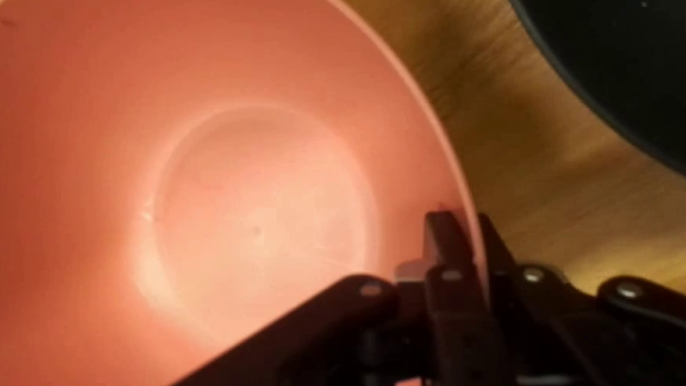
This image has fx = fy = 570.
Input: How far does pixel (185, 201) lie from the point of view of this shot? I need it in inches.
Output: 9.2 in
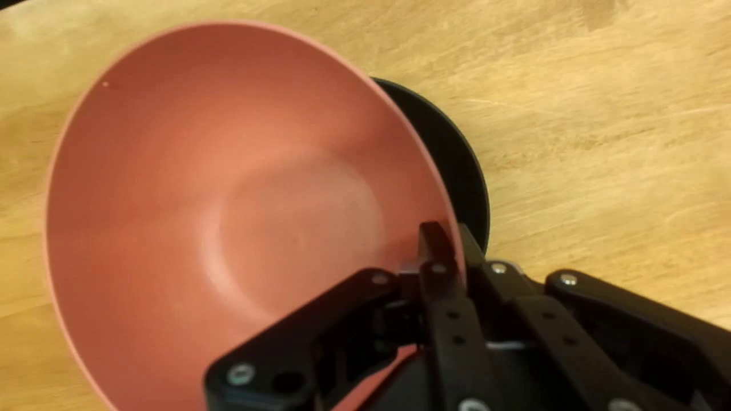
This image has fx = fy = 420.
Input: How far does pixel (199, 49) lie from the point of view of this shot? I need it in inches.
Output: 6.4 in
